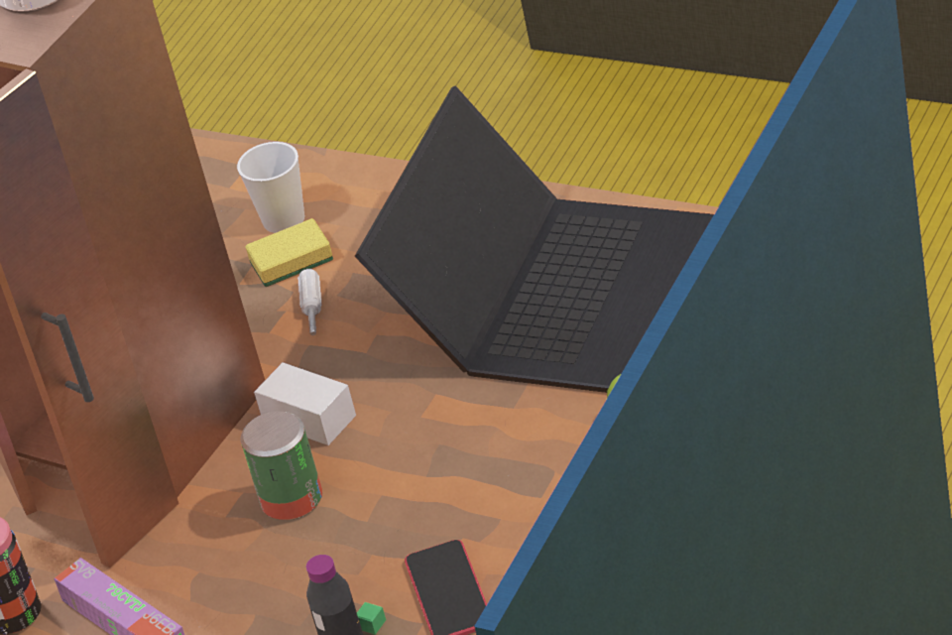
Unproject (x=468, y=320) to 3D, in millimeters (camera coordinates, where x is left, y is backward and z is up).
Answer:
(9, -3735, -4)

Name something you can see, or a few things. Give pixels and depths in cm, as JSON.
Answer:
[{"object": "sponge", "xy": [289, 252], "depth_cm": 390.9}, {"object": "cup", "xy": [274, 185], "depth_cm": 392.6}]

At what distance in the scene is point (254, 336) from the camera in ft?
12.61

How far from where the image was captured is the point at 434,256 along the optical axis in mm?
3729

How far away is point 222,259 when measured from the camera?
3624 mm

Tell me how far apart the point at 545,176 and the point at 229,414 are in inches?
60.11

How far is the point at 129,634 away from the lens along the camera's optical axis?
3445mm

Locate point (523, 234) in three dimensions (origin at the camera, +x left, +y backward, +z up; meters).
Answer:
(-0.058, -3.856, 0.103)

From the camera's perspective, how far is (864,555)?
12.364 ft

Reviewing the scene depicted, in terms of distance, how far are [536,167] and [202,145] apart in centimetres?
109.9

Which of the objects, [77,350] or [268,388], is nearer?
[77,350]

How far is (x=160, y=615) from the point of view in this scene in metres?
3.45

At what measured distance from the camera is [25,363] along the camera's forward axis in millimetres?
3742

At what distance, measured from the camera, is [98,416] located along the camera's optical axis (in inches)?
136.73

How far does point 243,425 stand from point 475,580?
0.42 metres

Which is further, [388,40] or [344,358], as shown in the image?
[388,40]

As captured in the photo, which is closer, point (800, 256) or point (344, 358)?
point (800, 256)

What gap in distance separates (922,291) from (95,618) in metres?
1.09
